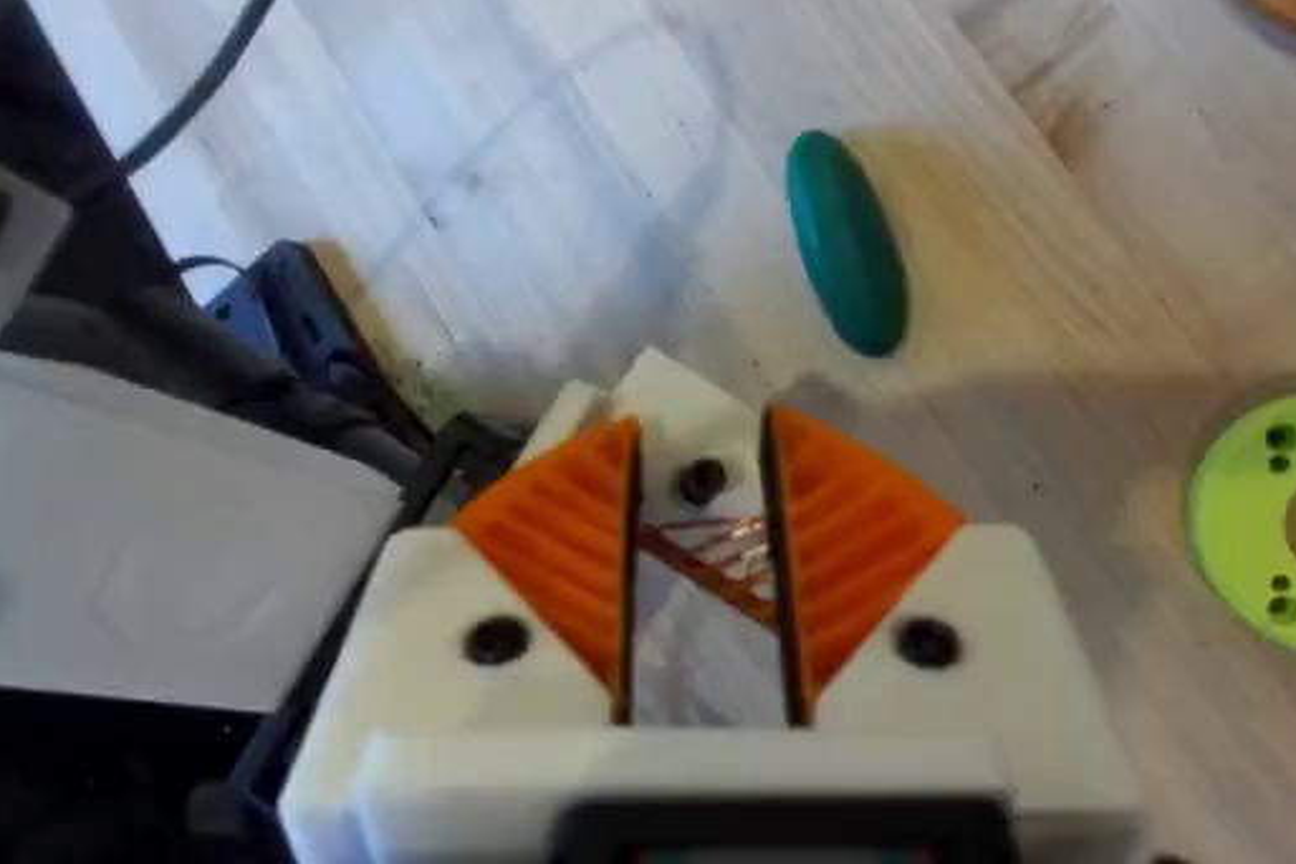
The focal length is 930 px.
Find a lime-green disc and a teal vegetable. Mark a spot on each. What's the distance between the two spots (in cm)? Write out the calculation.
Lime-green disc: pixel (1256, 516), depth ≈ 31.1 cm
Teal vegetable: pixel (842, 241), depth ≈ 33.9 cm
Gap in the image plane ≈ 16.6 cm
Depth gap = 33.9 - 31.1 = 2.8 cm
Straight-line distance = √(gap in the image plane² + depth gap²) = √(16.6² + 2.8²) = 16.8 cm
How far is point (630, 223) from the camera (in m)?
0.394
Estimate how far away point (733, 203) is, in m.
0.381
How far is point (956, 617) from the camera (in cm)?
14.6
